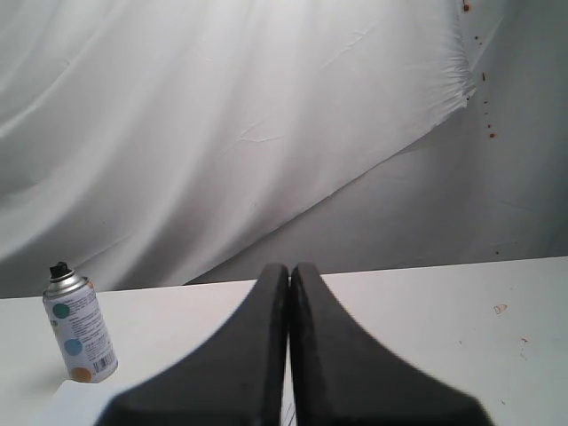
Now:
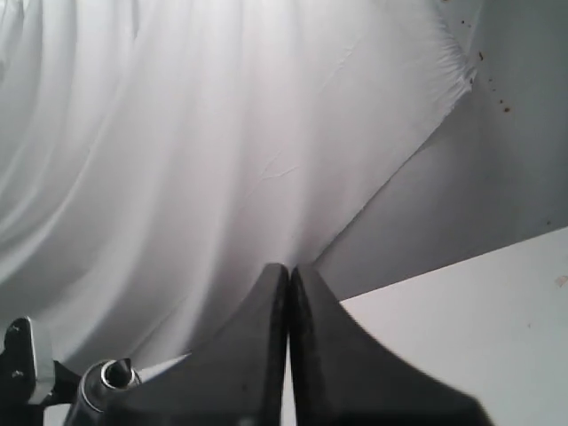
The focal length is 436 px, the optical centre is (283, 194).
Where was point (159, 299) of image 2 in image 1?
[105, 232]
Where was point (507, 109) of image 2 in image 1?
[492, 134]
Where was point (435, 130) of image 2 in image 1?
[420, 137]
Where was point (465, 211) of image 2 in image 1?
[425, 222]
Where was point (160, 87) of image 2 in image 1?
[159, 16]
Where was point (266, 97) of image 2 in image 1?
[266, 58]
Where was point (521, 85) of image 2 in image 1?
[512, 116]
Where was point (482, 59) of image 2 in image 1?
[484, 80]
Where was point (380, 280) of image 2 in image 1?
[328, 266]
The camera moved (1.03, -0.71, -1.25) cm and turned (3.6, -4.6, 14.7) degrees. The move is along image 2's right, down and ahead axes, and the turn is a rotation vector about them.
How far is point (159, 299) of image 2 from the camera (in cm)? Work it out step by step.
Same point in image 1: (105, 232)
Lens distortion: small
Without the rotation = (105, 232) rotated by (-3.6, 4.6, -14.7) degrees = (161, 297)
Parallax in x = 161 - 159 = 2 px, too small to triangulate
Estimated depth ≈ 117.9 cm
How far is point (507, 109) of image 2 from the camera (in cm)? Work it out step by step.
Same point in image 1: (492, 134)
Lens distortion: small
Without the rotation = (492, 134) rotated by (-3.6, 4.6, -14.7) degrees = (514, 103)
Parallax in x = 514 - 507 = 7 px, too small to triangulate
Estimated depth ≈ 84.6 cm
